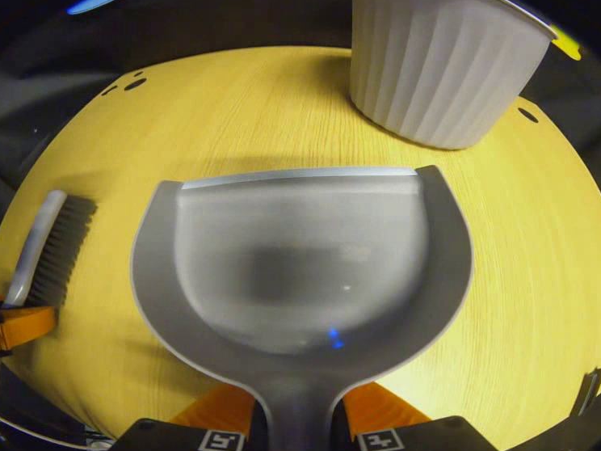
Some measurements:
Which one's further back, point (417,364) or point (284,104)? point (284,104)
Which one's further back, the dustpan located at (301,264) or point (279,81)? point (279,81)
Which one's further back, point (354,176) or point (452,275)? point (354,176)
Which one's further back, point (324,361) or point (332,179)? point (332,179)
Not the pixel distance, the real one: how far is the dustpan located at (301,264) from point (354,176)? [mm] 79 millimetres
